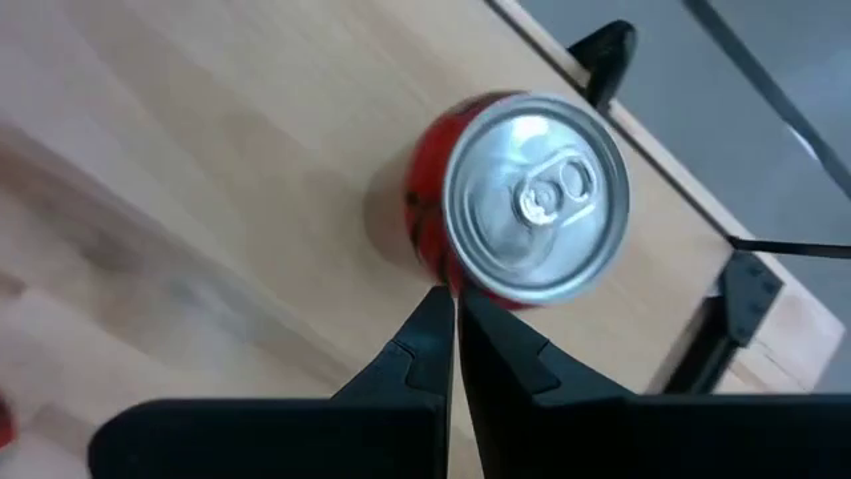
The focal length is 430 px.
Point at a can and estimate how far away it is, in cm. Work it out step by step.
Position in the image: (519, 184)
Edges: (404, 200), (629, 200)
Size in pixels = 629 - 404 = 225 px
Actual size ≈ 6.4 cm
Depth = focal length × actual size / size in pixels = 430 × 6.4 / 225 = 12.2 cm
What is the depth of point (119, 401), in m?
0.24
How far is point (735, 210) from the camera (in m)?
1.42
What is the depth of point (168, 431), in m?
0.03
